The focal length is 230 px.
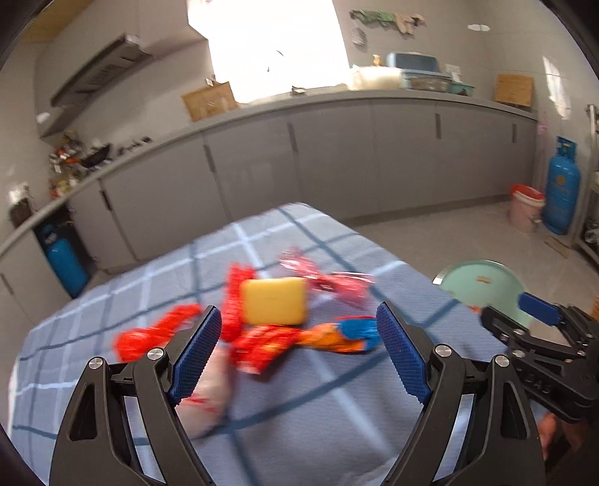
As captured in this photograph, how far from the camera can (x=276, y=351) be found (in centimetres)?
19.6

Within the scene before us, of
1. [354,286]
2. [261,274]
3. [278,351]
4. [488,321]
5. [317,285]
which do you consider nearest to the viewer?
[488,321]

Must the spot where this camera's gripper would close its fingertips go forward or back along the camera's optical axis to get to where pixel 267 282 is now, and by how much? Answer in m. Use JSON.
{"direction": "forward", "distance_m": 0.117}

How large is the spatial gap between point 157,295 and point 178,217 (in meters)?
1.04

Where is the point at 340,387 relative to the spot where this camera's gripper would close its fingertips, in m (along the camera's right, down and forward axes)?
(0.040, 0.095, 0.049)

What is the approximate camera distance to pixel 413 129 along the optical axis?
1020 mm

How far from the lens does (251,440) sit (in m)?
0.14

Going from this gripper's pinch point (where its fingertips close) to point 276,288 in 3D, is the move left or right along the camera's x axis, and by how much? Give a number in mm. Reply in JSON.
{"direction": "left", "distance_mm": 21}

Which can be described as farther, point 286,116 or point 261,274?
point 286,116

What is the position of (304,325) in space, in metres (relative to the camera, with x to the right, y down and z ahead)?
(0.008, 0.090, 0.252)

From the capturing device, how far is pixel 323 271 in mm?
323

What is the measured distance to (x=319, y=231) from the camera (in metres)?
0.42

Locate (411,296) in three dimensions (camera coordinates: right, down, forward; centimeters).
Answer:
(13.8, 6.2, 25.1)

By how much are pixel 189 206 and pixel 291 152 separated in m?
0.64

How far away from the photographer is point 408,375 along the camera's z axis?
0.07 m

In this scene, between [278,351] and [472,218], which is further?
[472,218]

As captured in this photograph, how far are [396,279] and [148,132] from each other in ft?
6.47

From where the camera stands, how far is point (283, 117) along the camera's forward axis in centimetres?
98.8

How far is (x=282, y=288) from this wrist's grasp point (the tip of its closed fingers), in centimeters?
11.3

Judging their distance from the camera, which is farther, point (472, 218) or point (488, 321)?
point (472, 218)

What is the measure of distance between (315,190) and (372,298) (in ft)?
3.29

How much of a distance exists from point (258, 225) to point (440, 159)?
121.3cm

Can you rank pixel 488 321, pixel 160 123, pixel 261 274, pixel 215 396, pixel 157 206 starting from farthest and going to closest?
pixel 160 123, pixel 157 206, pixel 261 274, pixel 215 396, pixel 488 321

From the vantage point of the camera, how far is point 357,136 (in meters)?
1.05

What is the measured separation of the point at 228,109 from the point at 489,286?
5.288ft

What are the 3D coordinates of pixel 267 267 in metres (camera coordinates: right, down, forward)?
(-0.046, 0.034, 0.354)

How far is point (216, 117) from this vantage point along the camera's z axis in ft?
3.14
